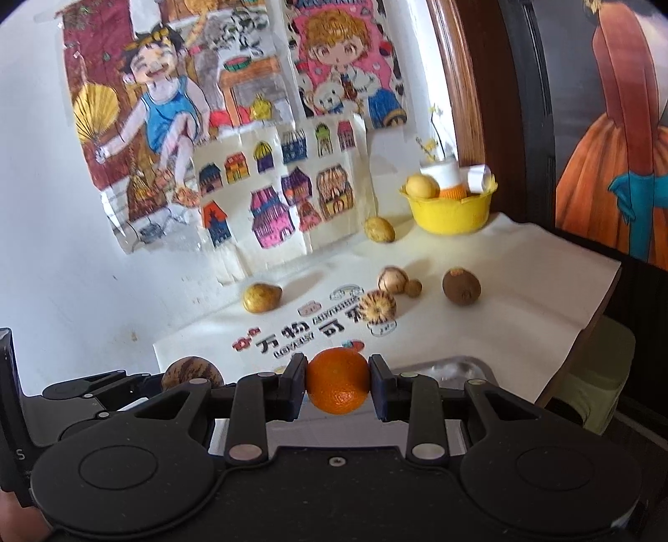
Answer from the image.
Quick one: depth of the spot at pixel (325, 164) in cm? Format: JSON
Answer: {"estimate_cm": 58.3}
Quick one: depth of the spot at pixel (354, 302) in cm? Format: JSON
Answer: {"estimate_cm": 51.4}
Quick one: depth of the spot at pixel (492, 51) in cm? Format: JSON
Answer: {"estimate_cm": 51.9}
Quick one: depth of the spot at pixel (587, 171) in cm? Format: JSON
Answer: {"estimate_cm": 55.9}
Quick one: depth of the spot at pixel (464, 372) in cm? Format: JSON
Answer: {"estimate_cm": 32.5}
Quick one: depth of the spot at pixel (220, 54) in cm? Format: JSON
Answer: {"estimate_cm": 40.0}
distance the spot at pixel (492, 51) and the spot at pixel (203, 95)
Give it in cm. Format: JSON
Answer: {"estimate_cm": 65.5}
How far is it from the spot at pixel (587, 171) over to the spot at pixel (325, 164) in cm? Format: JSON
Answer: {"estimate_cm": 65.7}
